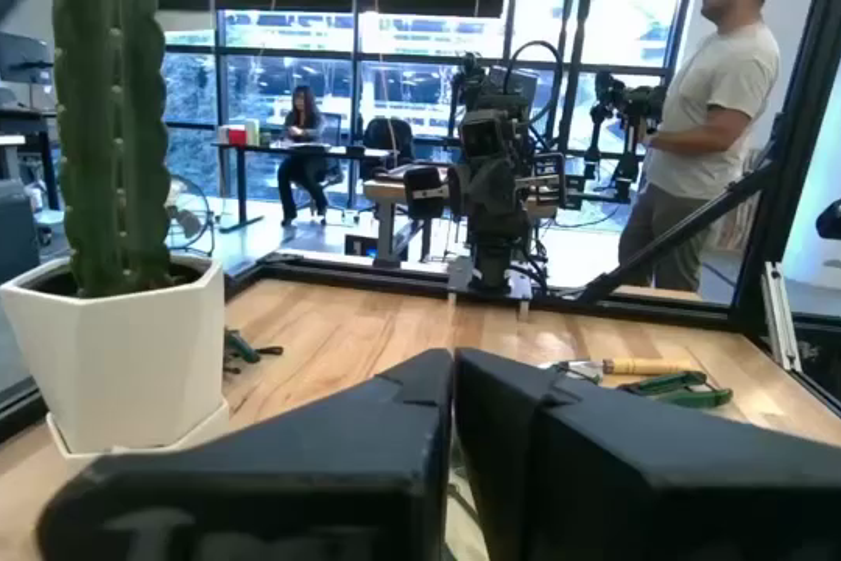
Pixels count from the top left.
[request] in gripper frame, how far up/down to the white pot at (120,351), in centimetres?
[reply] Down by 9.8 cm.
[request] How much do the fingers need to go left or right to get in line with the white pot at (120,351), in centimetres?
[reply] Left by 20.0 cm.
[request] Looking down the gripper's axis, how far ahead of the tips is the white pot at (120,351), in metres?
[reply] Approx. 0.199 m.
